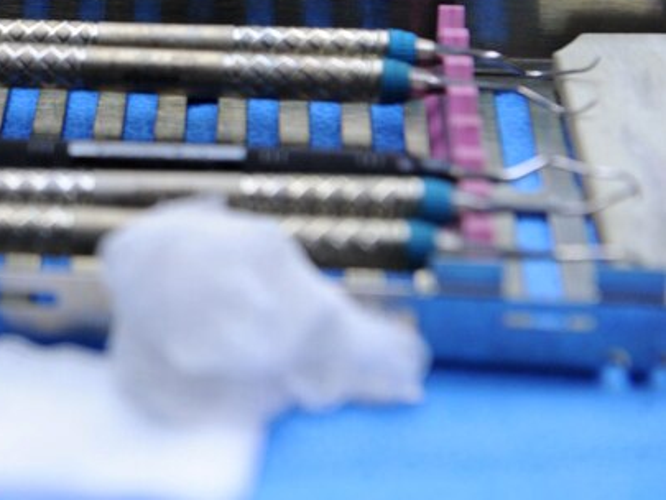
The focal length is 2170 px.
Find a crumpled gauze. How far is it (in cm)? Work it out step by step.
Pixel: (244, 321)
Opposite edges: (106, 275), (421, 380)
Apparent size = sqrt((421 - 106)**2 + (380 - 275)**2) = 332 px
Physical size ~ 6.1 cm
Depth = focal length * physical size / apparent size = 2170 * 6.1 / 332 = 39.9 cm
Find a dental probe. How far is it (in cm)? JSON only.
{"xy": [106, 219], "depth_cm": 42.1}
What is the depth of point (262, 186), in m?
0.427
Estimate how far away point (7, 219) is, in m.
0.423
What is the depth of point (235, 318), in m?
0.397
